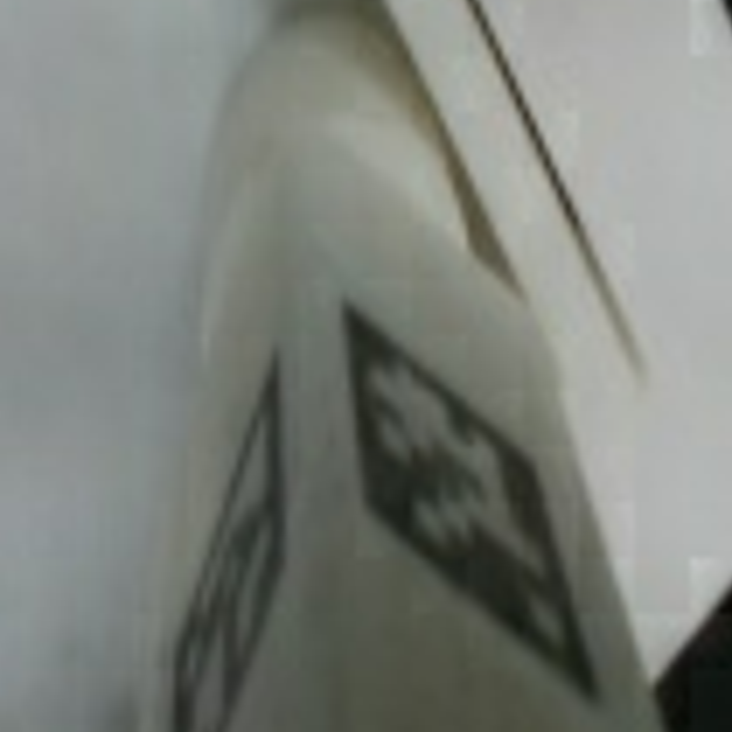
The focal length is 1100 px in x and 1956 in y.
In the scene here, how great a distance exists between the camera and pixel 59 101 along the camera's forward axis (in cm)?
14.7

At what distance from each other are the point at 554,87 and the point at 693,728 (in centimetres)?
8.1

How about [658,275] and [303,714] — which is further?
[658,275]

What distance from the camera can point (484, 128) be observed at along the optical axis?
0.413 ft

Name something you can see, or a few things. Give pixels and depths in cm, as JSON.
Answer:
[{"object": "leg", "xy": [393, 561], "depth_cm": 7.6}]

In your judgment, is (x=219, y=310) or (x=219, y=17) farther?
(x=219, y=17)

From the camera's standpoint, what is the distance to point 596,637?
8.9 centimetres

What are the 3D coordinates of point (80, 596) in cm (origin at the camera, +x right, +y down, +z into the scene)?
(-4.3, 1.9, 16.5)

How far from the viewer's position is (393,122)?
128mm

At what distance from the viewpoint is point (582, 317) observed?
0.436ft

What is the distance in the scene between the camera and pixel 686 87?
0.127m

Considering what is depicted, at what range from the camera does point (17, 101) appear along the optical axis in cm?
14.7

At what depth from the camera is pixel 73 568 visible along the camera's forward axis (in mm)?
164

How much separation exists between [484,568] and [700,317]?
2.36 inches

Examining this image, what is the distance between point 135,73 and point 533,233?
0.182 ft

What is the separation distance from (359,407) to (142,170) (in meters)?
0.073

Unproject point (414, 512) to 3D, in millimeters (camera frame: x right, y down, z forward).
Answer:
(4, 6, 82)
